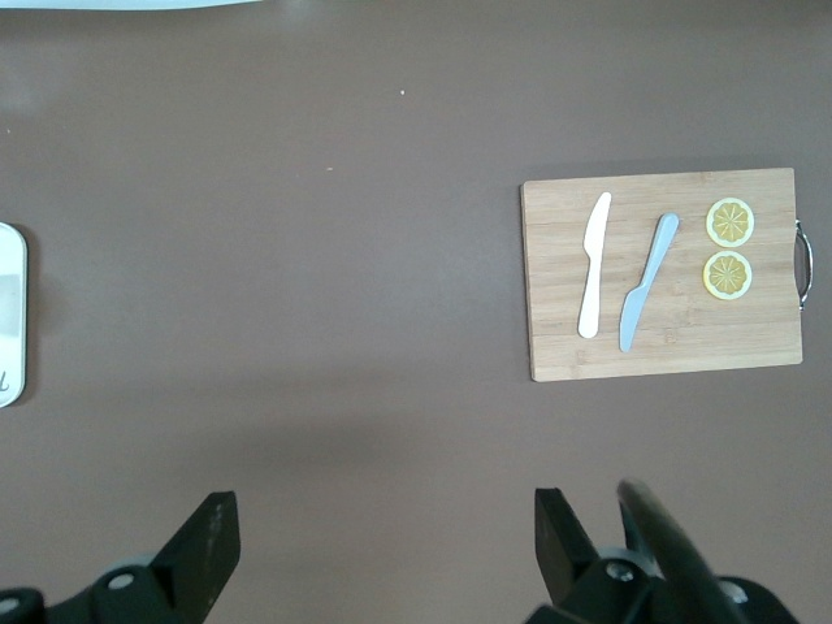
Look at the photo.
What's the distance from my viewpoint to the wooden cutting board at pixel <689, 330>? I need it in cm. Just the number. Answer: 60
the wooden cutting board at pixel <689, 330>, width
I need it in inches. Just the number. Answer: 13
